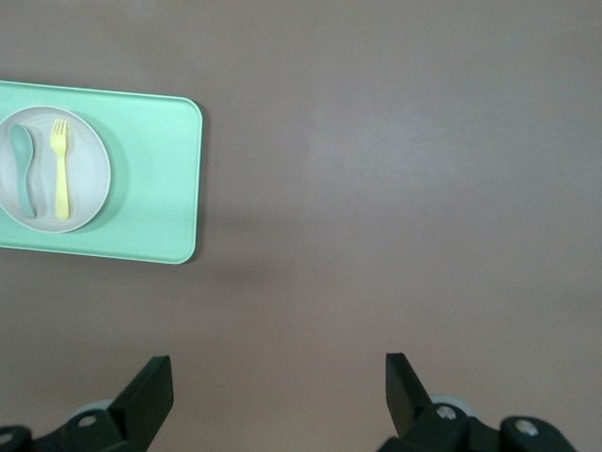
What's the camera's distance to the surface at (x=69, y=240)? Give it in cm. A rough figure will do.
61 centimetres
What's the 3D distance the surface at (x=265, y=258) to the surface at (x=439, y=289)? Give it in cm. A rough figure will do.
29 centimetres
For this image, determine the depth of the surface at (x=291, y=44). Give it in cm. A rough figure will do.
56 centimetres
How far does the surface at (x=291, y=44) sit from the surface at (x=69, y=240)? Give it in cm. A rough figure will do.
48 centimetres
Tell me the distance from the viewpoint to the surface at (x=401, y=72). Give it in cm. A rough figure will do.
56 centimetres
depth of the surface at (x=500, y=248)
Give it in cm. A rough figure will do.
59 centimetres
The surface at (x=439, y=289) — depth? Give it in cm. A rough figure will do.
60 centimetres
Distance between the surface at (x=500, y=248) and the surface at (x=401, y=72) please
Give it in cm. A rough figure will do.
32 centimetres
